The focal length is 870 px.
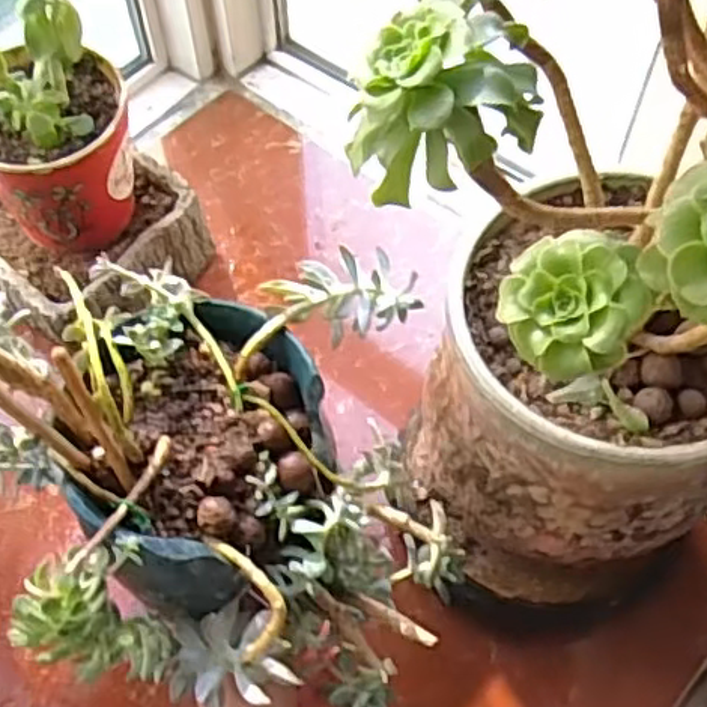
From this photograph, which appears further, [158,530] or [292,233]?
[292,233]

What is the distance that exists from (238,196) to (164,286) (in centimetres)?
40.6

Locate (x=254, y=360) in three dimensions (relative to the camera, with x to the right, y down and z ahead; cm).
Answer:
(-5.3, 0.4, 46.1)

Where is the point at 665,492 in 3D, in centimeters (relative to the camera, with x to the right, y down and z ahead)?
(16.5, 7.4, 47.3)

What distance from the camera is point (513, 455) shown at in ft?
1.553

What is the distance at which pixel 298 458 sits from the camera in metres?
0.444

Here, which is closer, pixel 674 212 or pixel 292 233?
pixel 674 212

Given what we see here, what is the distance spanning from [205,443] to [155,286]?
0.090m

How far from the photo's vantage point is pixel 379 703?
18.48 inches

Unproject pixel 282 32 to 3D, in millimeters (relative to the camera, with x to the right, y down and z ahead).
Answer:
(-74, -329, 894)

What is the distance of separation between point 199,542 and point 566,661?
801mm

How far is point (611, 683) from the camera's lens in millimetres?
1083

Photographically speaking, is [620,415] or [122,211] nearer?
[620,415]

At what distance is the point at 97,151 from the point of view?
24.98 inches

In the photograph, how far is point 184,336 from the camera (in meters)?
0.453

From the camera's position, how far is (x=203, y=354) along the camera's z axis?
0.455m

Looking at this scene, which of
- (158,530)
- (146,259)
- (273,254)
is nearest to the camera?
(158,530)

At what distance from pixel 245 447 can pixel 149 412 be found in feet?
0.177

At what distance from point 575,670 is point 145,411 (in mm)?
833

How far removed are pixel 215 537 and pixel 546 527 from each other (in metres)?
0.198

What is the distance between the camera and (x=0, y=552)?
2.144ft

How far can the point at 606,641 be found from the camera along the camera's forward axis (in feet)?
3.577

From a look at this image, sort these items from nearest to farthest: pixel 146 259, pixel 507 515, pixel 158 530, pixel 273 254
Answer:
pixel 158 530 < pixel 507 515 < pixel 146 259 < pixel 273 254
